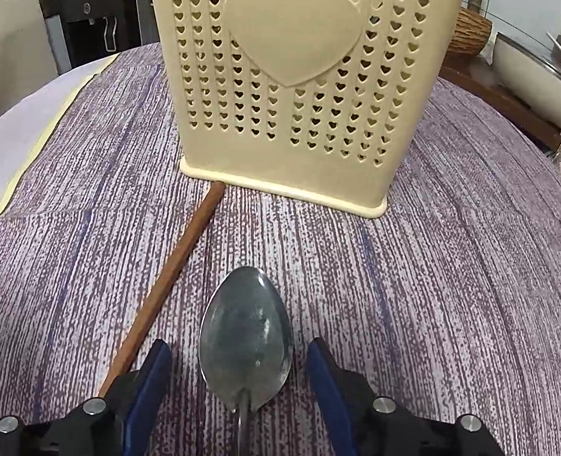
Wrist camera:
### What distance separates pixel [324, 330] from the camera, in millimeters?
131 millimeters

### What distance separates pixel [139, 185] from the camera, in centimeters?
18.4 centimeters

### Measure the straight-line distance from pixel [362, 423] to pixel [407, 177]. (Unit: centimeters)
18.3 centimeters

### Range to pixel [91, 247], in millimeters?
149 millimeters

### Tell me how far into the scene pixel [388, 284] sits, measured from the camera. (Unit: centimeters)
15.2 centimeters

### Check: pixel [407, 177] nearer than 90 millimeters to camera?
no

